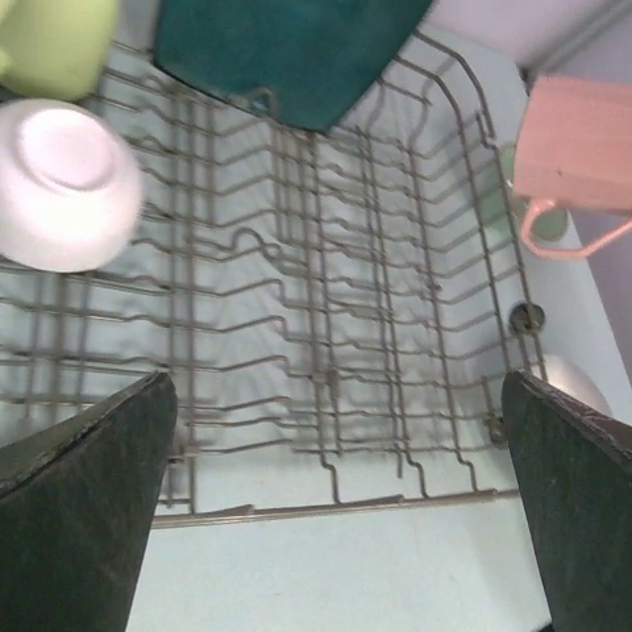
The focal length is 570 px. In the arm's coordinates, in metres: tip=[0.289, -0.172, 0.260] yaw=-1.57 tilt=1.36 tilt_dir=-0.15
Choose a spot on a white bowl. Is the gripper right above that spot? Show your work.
White bowl: pixel (42, 170)
Going straight down, the gripper lands at: (103, 491)
Gap right in the picture ≈ -0.075 m
Gap up in the picture ≈ 0.161 m
Picture right, in the arm's axes = (cos(yaw), sin(yaw)) = (cos(-1.57), sin(-1.57)) = (0.001, -1.000)
Picture up, in the arm's axes = (-sin(yaw), cos(yaw)) = (1.000, 0.001)
Move = gap right · picture right + gap up · picture up = -0.075 · (0.001, -1.000) + 0.161 · (1.000, 0.001) = (0.161, 0.075) m
Goal = tip + move = (0.289, -0.172) + (0.161, 0.075) = (0.450, -0.097) m
Distance to move = √(0.161² + 0.075²) = 0.178 m
Lined up (within 0.02 m)? 0.178 ≥ 0.02, so no
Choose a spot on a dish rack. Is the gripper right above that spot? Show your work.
Dish rack: pixel (314, 283)
Going straight down, the gripper lands at: (103, 491)
Gap right in the picture ≈ 0.141 m
Gap up in the picture ≈ 0.180 m
Picture right, in the arm's axes = (cos(yaw), sin(yaw)) = (cos(-1.57), sin(-1.57)) = (0.001, -1.000)
Picture up, in the arm's axes = (-sin(yaw), cos(yaw)) = (1.000, 0.001)
Move = gap right · picture right + gap up · picture up = 0.141 · (0.001, -1.000) + 0.180 · (1.000, 0.001) = (0.180, -0.141) m
Goal = tip + move = (0.289, -0.172) + (0.180, -0.141) = (0.469, -0.313) m
Distance to move = √(0.180² + (-0.141)²) = 0.229 m
Lined up (within 0.02 m)? 0.229 ≥ 0.02, so no
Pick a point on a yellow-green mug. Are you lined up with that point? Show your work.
Yellow-green mug: pixel (30, 45)
Going straight down, the gripper lands at: (103, 491)
Gap right in the picture ≈ -0.099 m
Gap up in the picture ≈ 0.247 m
Picture right, in the arm's axes = (cos(yaw), sin(yaw)) = (cos(-1.57), sin(-1.57)) = (0.001, -1.000)
Picture up, in the arm's axes = (-sin(yaw), cos(yaw)) = (1.000, 0.001)
Move = gap right · picture right + gap up · picture up = -0.099 · (0.001, -1.000) + 0.247 · (1.000, 0.001) = (0.247, 0.099) m
Goal = tip + move = (0.289, -0.172) + (0.247, 0.099) = (0.536, -0.073) m
Distance to move = √(0.247² + 0.099²) = 0.266 m
Lined up (within 0.02 m)? 0.266 ≥ 0.02, so no
